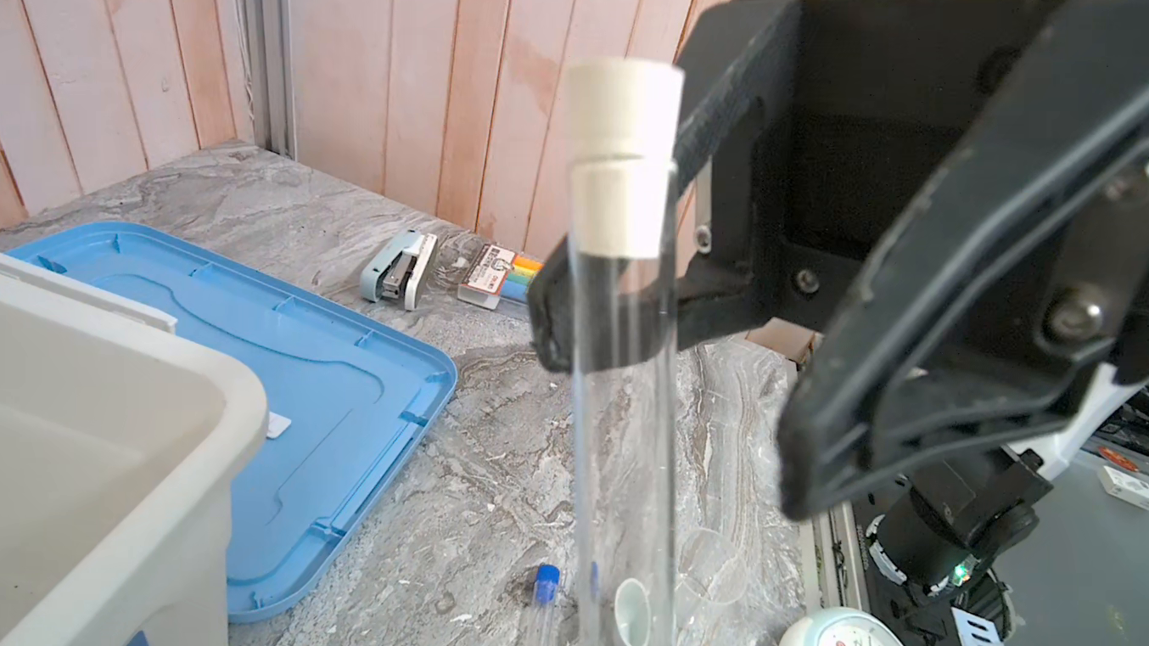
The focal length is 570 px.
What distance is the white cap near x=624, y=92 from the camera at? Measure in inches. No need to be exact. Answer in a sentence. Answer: Along the camera's viewing axis, the white cap near x=624, y=92 is 3 inches out.
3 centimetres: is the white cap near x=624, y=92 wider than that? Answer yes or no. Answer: no
